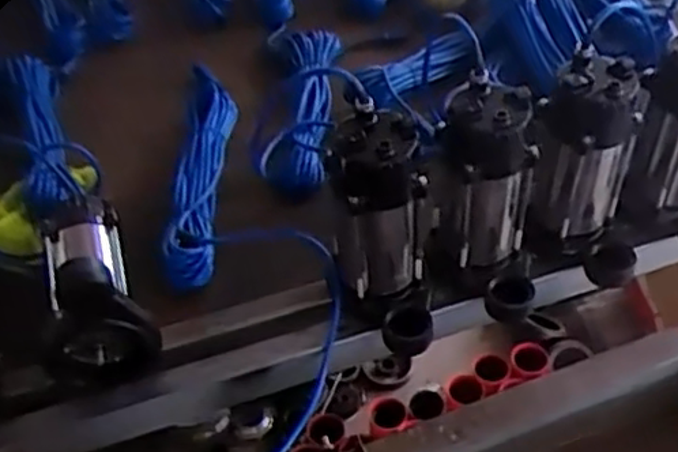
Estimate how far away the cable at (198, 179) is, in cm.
104.6
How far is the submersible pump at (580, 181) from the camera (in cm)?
92.8
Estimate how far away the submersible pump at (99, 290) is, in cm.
88.8
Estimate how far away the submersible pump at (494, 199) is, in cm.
89.3
